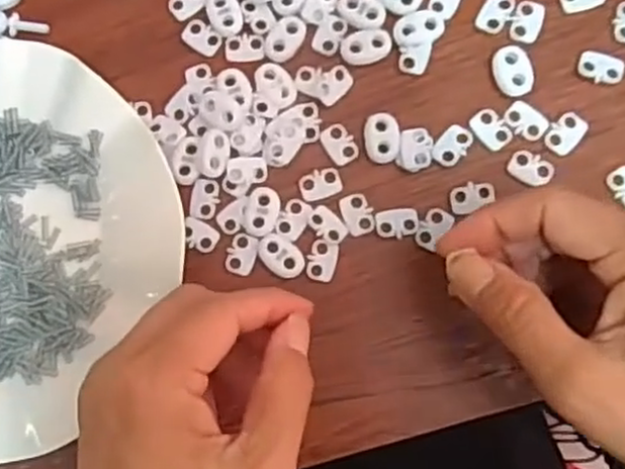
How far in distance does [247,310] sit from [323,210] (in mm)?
93

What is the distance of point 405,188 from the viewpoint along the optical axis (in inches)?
13.49

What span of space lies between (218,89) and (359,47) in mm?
68

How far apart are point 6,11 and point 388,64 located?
0.611ft

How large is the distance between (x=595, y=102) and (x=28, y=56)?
0.256 metres

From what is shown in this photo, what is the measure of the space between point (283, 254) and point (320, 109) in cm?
7.0

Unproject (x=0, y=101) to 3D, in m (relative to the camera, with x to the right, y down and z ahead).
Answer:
(-0.146, -0.063, 0.321)

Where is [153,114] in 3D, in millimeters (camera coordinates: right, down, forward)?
(-76, -57, 338)

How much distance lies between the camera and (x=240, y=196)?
0.336 meters

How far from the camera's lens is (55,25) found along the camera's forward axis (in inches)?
13.48

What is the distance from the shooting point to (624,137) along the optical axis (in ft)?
1.161

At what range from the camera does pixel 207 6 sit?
345mm

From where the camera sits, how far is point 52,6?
34.4cm

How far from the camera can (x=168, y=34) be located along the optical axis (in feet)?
1.132

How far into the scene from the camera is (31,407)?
0.302 meters

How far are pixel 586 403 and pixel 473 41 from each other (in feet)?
0.564

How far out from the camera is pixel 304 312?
27.6 cm

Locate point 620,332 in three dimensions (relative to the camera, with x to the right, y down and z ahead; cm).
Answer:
(10.2, 3.3, 26.9)
